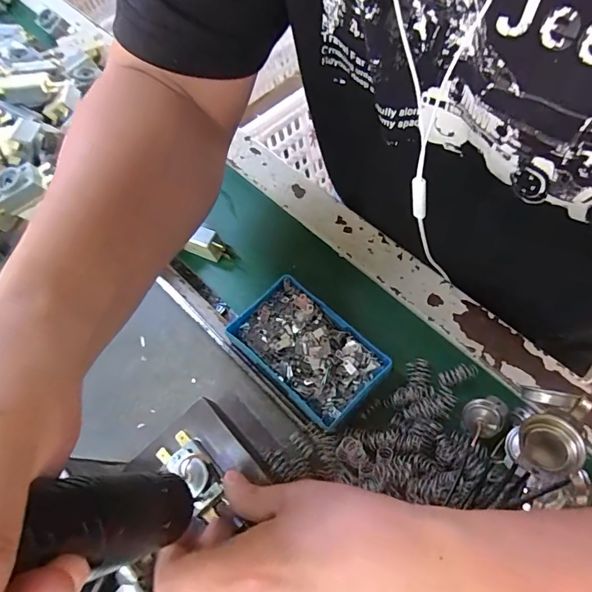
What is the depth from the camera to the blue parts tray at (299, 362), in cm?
33.8
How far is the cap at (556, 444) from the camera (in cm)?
19.8
